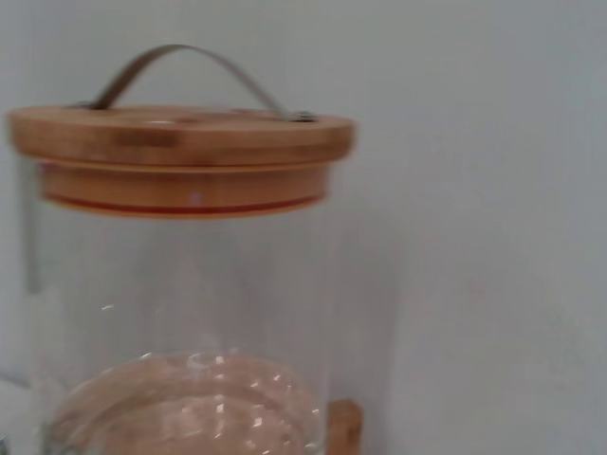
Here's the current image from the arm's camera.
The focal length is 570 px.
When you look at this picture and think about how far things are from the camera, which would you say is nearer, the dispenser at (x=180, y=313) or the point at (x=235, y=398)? The point at (x=235, y=398).
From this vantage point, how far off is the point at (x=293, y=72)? 17.4in.
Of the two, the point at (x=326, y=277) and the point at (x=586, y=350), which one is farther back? The point at (x=326, y=277).
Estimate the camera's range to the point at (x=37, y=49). 20.4in.
